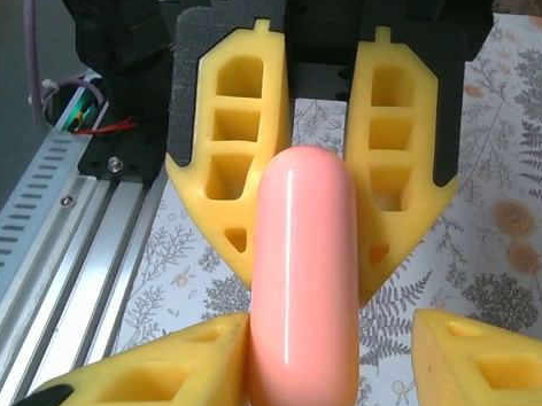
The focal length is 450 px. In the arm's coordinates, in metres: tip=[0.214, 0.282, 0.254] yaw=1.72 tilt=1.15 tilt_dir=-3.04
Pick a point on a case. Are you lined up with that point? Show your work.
Case: at (303, 275)
Spot straight below the gripper: (335, 332)
Error right in the image ≈ -0.007 m
Error up in the image ≈ 0.004 m
Image right, in the arm's axes = (cos(yaw), sin(yaw)) = (cos(1.72), sin(1.72)) = (-0.149, 0.989)
Image up, in the arm's axes = (-sin(yaw), cos(yaw)) = (-0.989, -0.149)
Move = error right × image right + error up × image up = -0.007 × (-0.149, 0.989) + 0.004 × (-0.989, -0.149) = (-0.003, -0.008) m
Target = tip + move = (0.214, 0.282) + (-0.003, -0.008) = (0.211, 0.274) m
Length of the move = √((-0.003)² + (-0.008)²) = 0.009 m
Lined up (within 0.02 m)? 0.009 < 0.02, so yes
